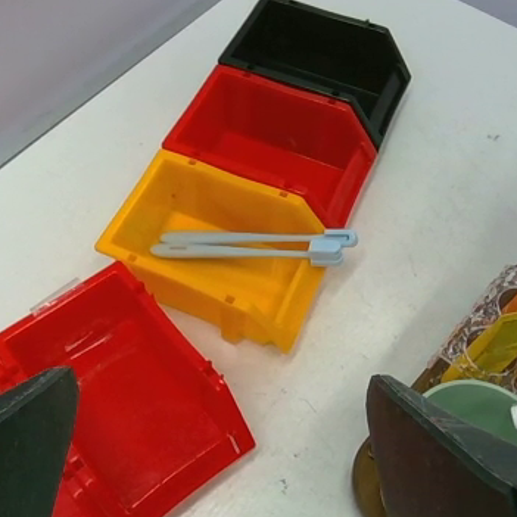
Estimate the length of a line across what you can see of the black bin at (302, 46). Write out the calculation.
True size ≈ 18.1 cm
Edge pixels: (249, 16), (399, 97)
Size in pixels = √((399 - 249)² + (97 - 16)²) = 170 px
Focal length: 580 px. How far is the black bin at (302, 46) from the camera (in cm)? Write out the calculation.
Depth = focal length × true size / size in pixels = 580 × 18.1 / 170 = 61.8 cm
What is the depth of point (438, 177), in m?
0.61
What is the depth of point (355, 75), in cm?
65.0
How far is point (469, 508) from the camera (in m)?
0.08
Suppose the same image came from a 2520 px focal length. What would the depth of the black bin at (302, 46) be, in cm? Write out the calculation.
Depth = focal length × true size / size in pixels = 2520 × 18.1 / 170 = 268.3 cm
